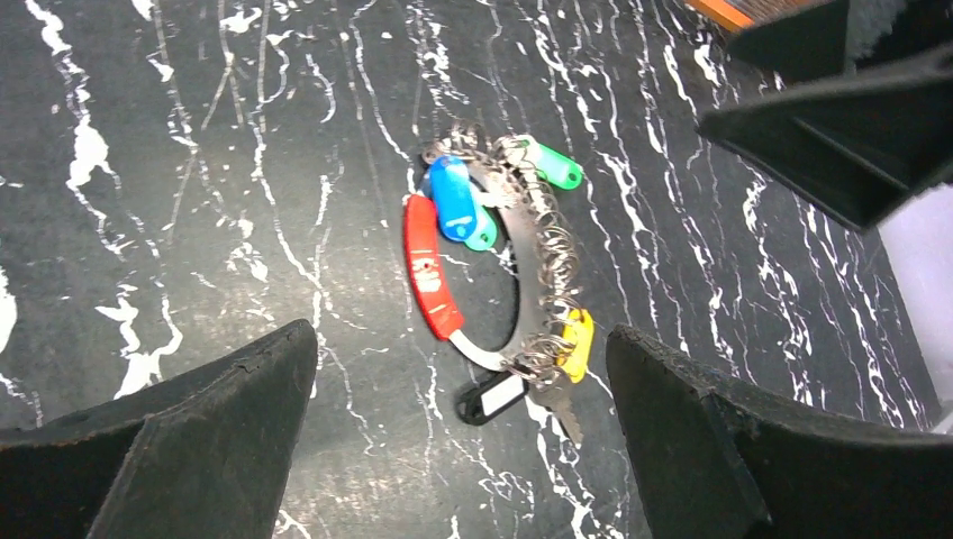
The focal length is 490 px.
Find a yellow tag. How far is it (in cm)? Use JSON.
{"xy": [577, 330], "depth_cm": 30.8}
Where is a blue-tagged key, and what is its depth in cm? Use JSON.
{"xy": [451, 195], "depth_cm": 27.1}
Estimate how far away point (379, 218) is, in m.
0.26
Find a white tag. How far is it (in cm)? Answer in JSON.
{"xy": [507, 390], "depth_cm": 27.3}
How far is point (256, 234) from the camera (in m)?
0.23
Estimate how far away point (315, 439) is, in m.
0.22
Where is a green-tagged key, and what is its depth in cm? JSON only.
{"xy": [557, 167], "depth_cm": 31.9}
